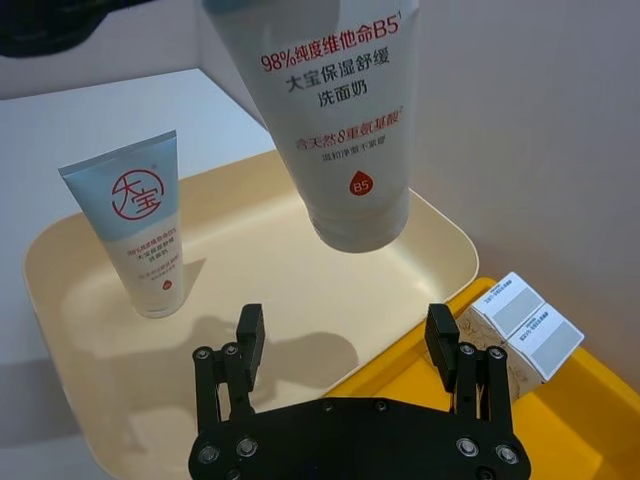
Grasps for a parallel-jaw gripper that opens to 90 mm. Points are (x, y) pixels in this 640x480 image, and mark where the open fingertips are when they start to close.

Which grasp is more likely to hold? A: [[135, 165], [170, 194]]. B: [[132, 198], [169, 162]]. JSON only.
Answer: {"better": "A", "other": "slips"}

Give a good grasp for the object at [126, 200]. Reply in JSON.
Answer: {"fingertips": [[63, 210], [193, 172]]}

